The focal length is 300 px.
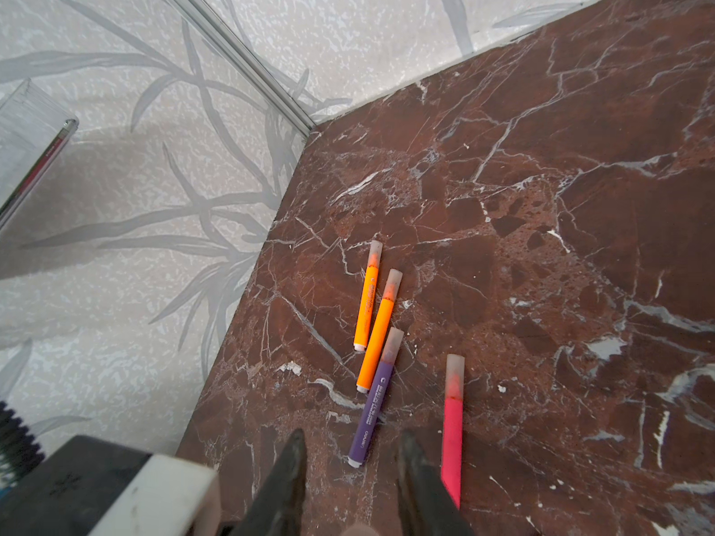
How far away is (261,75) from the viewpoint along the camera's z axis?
2.081ft

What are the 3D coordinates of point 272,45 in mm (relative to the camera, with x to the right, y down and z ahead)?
(-165, -404, 583)

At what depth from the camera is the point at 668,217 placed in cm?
23.4

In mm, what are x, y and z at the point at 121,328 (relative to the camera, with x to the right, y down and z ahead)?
(-403, 97, 501)

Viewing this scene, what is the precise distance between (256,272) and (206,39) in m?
0.433

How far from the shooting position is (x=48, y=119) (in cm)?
34.9

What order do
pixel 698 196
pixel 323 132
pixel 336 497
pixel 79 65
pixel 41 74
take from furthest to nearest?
pixel 323 132 > pixel 79 65 > pixel 41 74 > pixel 336 497 > pixel 698 196

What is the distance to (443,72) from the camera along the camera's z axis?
1.560 ft

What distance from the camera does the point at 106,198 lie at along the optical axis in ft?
1.573

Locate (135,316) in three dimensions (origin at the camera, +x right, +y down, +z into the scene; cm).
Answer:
(-38.9, 8.0, 51.5)

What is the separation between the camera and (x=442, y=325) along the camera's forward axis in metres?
0.308

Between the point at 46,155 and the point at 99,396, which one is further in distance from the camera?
the point at 99,396

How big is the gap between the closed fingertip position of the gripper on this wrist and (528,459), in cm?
20.1

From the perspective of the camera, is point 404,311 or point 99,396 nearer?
point 404,311

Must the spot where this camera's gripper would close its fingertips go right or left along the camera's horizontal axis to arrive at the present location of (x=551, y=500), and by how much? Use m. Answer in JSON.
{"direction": "right", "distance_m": 0.136}

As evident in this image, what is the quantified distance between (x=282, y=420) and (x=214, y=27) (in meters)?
0.658

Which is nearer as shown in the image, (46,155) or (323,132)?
(46,155)

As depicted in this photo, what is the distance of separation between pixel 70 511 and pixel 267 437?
1.184 feet

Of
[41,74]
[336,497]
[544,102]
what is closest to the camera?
[336,497]

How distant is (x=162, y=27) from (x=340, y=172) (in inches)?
15.48

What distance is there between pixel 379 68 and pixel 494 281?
17.80 inches

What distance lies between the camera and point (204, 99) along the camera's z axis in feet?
1.907

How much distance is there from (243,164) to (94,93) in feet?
0.821

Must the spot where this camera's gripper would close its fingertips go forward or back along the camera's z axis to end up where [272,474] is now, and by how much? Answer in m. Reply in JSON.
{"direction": "back", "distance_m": 0.022}

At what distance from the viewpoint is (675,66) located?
274 mm

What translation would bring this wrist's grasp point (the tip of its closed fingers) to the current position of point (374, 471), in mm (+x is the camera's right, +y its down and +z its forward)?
(20, 133, 195)

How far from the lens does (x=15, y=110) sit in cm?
32.8
